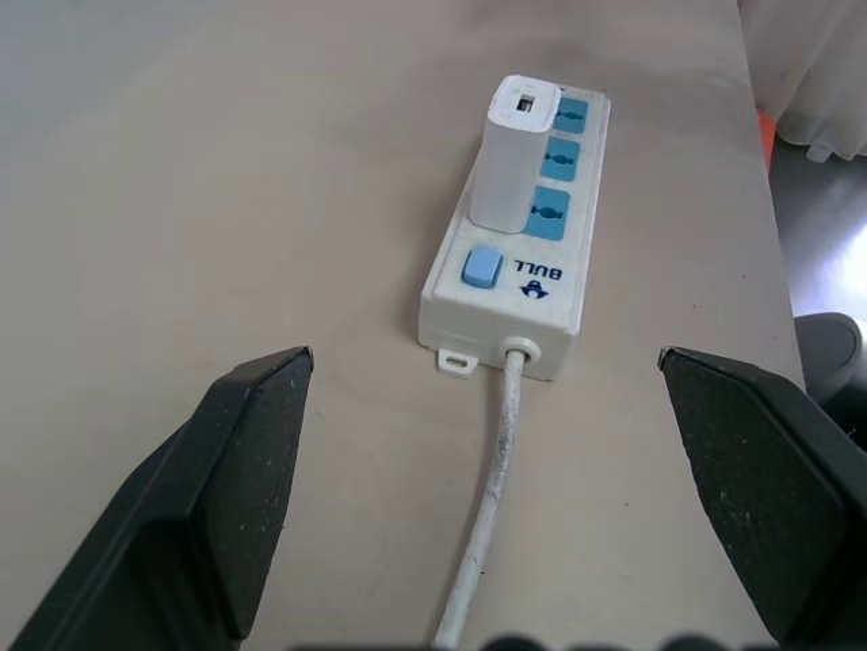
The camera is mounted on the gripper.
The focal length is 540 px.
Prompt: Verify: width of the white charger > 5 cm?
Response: No.

